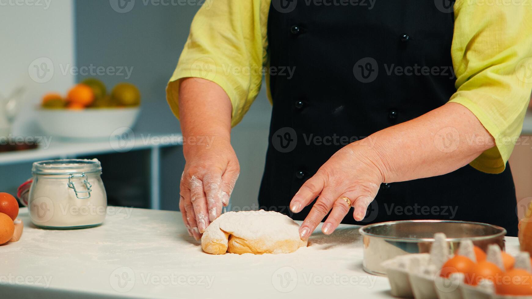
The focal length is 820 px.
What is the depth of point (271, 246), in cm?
112.3
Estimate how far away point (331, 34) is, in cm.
141.3
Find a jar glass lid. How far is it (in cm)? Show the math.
Position in the image: (66, 166)
Edge pixels: (31, 167), (101, 165)
Size in pixels = √((101 − 31)² + (167 − 165)²) = 70 px
True size ≈ 10.8 cm
Distance from the camera = focal length × true size / size in pixels = 820 × 10.8 / 70 = 126.5 cm
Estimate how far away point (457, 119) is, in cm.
120.5
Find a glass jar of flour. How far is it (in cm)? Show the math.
Position in the image: (67, 194)
Edge pixels: (21, 200), (105, 194)
Size in pixels = √((105 − 21)² + (200 − 194)²) = 84 px
True size ≈ 12.9 cm
Distance from the camera = focal length × true size / size in pixels = 820 × 12.9 / 84 = 125.9 cm
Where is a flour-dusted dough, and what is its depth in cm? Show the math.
Position in the image: (252, 233)
Edge pixels: (202, 236), (298, 232)
Size in pixels = √((298 − 202)² + (236 − 232)²) = 96 px
True size ≈ 13.2 cm
Distance from the camera = focal length × true size / size in pixels = 820 × 13.2 / 96 = 112.8 cm
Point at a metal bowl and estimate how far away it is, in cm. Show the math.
Position in the image: (420, 238)
Edge pixels: (364, 245), (505, 229)
Size in pixels = √((505 − 364)² + (245 − 229)²) = 142 px
True size ≈ 17.8 cm
Distance from the camera = focal length × true size / size in pixels = 820 × 17.8 / 142 = 102.8 cm
